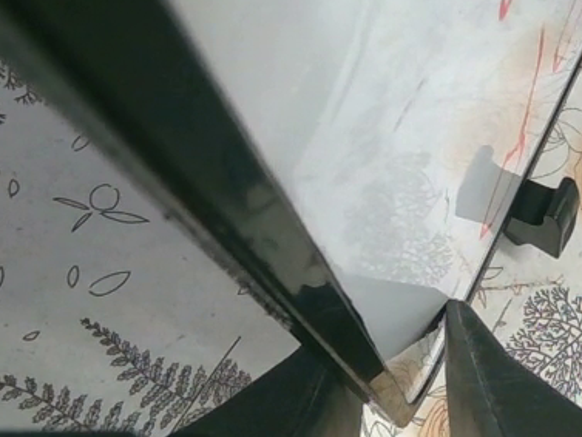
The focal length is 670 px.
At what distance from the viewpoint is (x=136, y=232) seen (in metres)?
0.173

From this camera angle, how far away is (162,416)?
0.170 m

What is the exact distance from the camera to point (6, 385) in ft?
0.530

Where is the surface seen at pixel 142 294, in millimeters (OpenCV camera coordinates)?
(-35, 19, 172)

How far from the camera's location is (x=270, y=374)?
101 mm

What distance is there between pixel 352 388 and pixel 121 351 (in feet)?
0.243

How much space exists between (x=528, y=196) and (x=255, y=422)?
12.7 cm

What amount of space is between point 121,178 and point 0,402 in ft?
0.188

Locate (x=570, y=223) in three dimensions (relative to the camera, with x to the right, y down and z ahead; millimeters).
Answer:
(78, 1, 176)

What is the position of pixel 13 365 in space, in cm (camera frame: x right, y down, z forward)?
(-6.1, 3.3, 16.2)

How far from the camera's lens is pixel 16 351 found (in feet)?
0.534

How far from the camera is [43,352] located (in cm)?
16.4

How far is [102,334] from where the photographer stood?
0.552 ft

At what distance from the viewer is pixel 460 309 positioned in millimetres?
130

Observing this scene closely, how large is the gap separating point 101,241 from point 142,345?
27 millimetres

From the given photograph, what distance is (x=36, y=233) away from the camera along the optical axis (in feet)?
0.549

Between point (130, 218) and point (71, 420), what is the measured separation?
4.9 centimetres

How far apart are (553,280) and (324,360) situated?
0.445 ft
